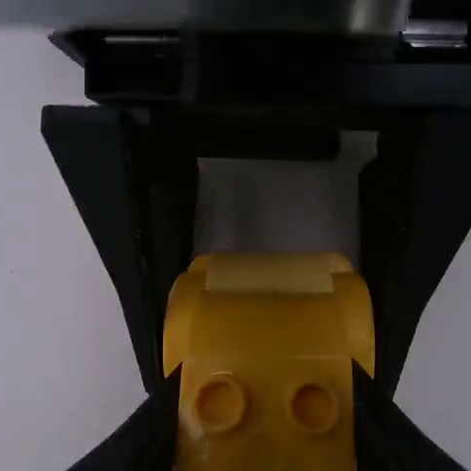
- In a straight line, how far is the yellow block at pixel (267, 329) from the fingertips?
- Roughly 22 millimetres
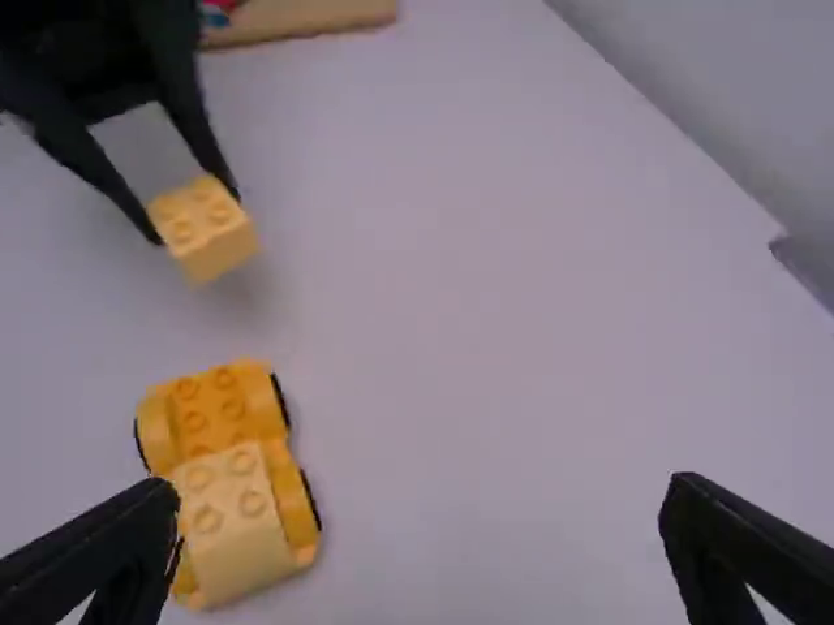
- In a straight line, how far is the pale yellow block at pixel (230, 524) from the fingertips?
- Roughly 120 millimetres
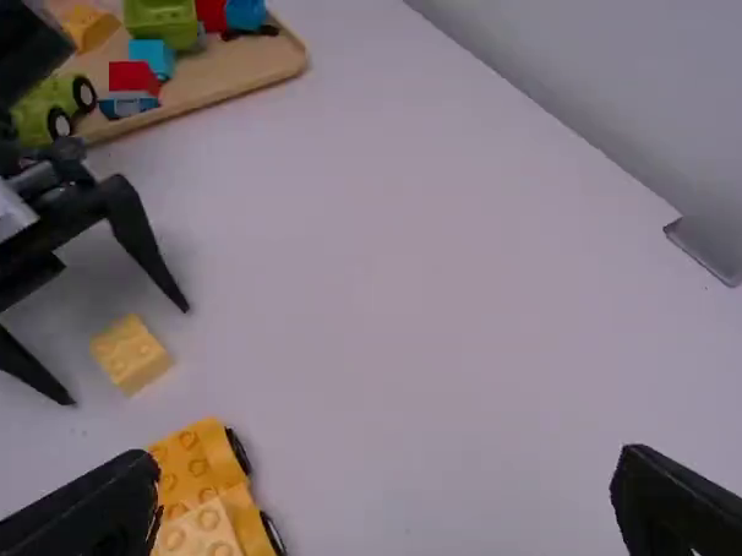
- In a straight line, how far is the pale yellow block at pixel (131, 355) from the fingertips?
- Roughly 237 millimetres
